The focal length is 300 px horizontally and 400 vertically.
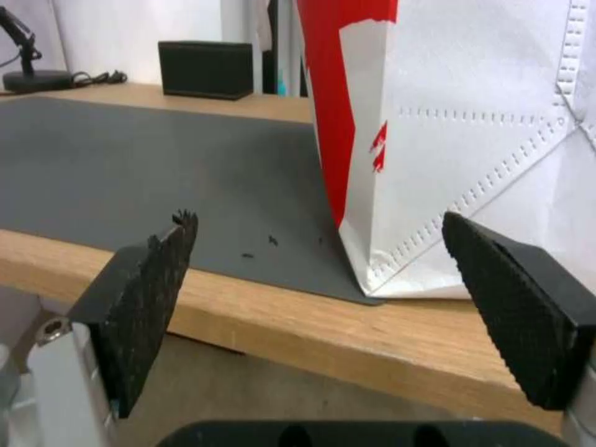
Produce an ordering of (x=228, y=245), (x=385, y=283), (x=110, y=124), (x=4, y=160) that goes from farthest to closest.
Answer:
1. (x=110, y=124)
2. (x=4, y=160)
3. (x=228, y=245)
4. (x=385, y=283)

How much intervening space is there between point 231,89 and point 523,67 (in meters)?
0.649

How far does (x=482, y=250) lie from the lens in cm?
10.5

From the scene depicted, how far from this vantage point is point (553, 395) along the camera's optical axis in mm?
78

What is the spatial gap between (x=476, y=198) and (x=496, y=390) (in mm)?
94

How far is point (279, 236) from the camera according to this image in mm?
289

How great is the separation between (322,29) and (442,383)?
7.88 inches

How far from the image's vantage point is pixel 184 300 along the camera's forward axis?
22.9 cm

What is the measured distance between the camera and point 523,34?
0.169 m

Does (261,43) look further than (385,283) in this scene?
Yes

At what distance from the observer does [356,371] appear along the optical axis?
0.212 m

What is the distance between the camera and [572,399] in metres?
0.077

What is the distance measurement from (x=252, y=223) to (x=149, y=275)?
0.212 m

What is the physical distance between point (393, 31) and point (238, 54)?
24.54 inches

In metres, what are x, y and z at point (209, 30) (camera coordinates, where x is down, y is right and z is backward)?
(-0.392, -0.245, -0.814)

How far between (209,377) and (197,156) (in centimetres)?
89.9

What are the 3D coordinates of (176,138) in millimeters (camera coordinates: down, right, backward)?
(-106, -206, -501)

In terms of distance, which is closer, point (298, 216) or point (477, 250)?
point (477, 250)

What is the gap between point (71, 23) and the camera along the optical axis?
2.950 ft

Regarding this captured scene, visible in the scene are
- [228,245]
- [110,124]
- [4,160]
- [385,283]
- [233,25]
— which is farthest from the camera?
[233,25]

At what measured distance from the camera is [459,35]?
0.173 metres

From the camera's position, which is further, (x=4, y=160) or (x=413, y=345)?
(x=4, y=160)

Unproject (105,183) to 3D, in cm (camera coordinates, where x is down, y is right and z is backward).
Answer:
(-3.6, -23.7, -36.5)
